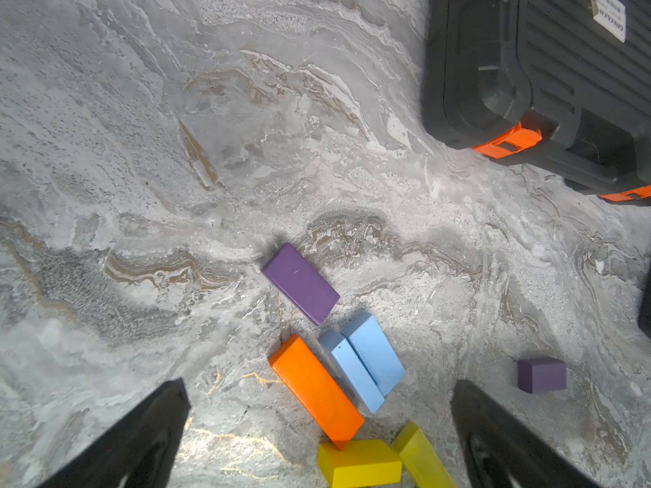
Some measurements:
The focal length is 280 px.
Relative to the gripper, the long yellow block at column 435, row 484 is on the right.
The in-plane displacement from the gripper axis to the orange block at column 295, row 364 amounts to 1.7 cm to the left and 8.5 cm down.
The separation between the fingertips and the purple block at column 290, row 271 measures 12.3 cm.
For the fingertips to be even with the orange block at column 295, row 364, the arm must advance 8.6 cm.
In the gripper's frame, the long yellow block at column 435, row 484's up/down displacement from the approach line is 20.7 cm down.
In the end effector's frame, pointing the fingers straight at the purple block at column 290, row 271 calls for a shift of 2.2 cm to the left and 2.9 cm down.
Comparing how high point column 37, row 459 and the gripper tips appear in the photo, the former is lower.
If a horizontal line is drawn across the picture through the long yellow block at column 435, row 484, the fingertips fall above it.
